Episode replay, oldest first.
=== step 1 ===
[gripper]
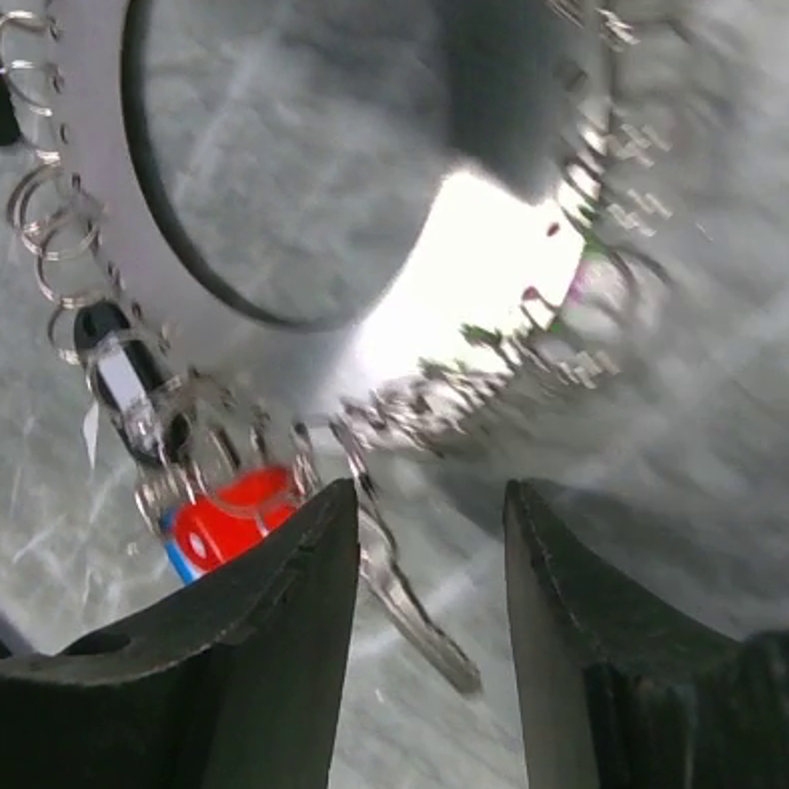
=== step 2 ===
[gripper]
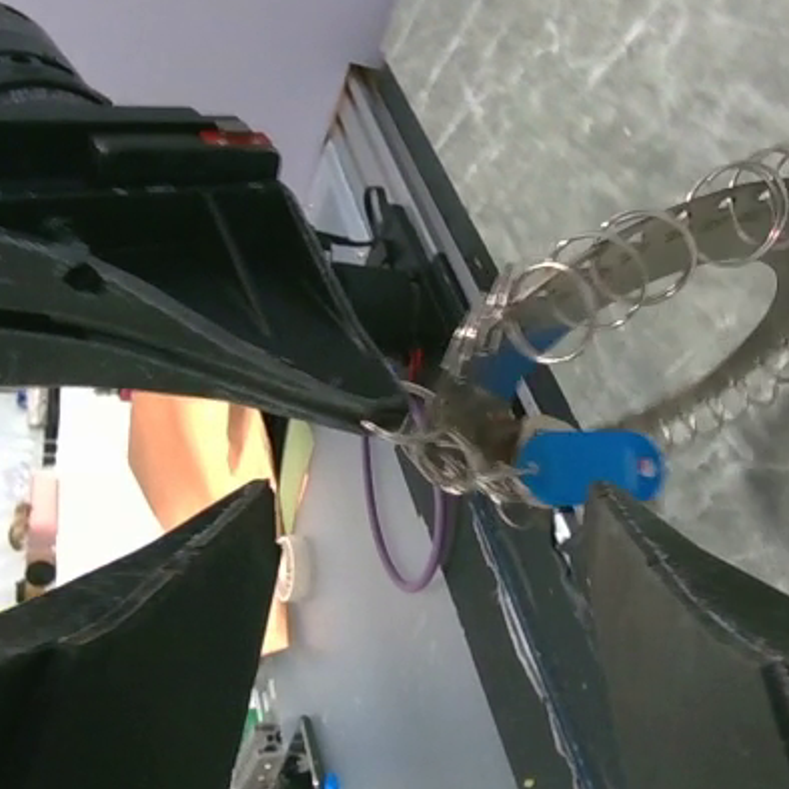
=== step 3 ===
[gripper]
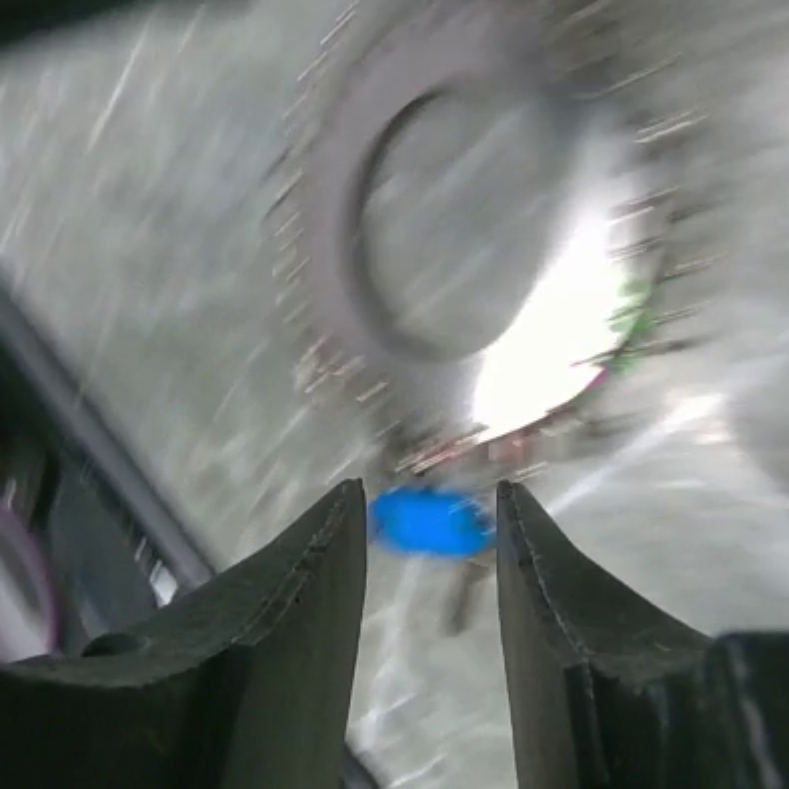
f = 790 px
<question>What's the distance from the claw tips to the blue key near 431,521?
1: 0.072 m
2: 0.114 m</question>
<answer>2: 0.114 m</answer>
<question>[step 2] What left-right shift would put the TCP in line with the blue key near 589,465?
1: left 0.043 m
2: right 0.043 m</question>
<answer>2: right 0.043 m</answer>
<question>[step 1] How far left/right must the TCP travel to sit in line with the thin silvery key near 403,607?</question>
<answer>Left 0.006 m</answer>
